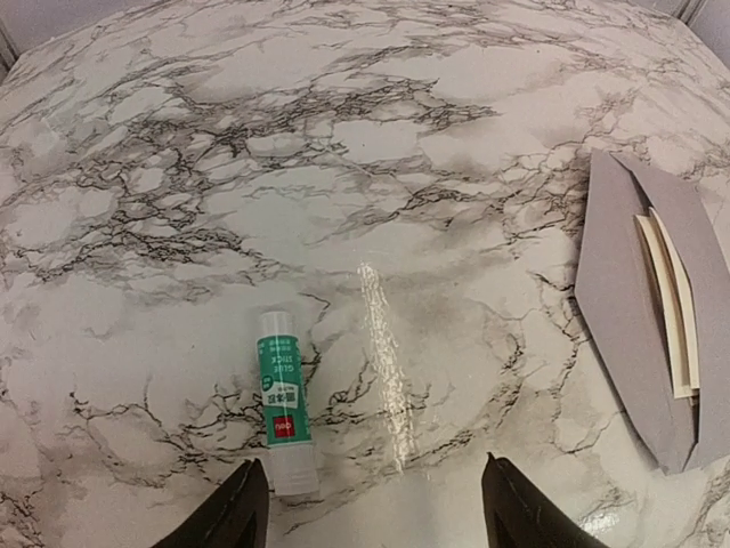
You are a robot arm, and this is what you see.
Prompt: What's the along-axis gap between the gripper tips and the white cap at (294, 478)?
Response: 4.1 cm

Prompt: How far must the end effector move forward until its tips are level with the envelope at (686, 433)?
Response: 4.8 cm

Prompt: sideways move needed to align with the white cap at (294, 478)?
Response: left 3.5 cm

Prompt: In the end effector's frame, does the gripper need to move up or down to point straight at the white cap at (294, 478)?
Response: down

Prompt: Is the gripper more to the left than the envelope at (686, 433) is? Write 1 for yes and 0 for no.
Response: 1

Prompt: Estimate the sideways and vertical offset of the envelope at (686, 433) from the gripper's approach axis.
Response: right 18.1 cm, then down 6.0 cm

